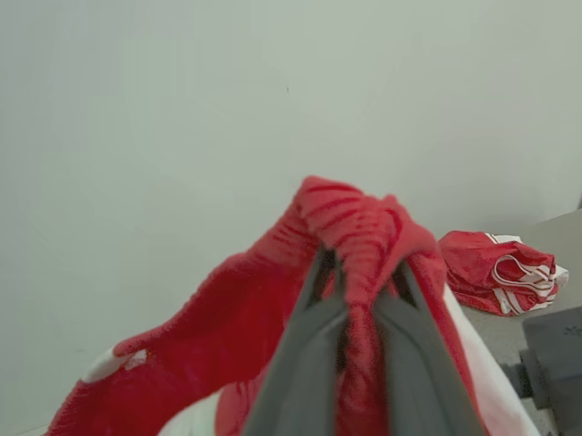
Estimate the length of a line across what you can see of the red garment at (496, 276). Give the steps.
Physical size ≈ 11.4 cm
Edges: (489, 311), (506, 235)
Size in the image = √((506 - 489)² + (311 - 235)²) = 78 px
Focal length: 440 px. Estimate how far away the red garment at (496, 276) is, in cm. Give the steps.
Depth = focal length × physical size / size in the image = 440 × 11.4 / 78 = 64.3 cm
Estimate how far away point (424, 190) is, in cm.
107.4
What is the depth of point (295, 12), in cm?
68.7
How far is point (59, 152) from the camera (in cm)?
54.8
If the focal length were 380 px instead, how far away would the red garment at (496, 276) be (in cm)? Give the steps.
Depth = focal length × physical size / size in the image = 380 × 11.4 / 78 = 55.5 cm
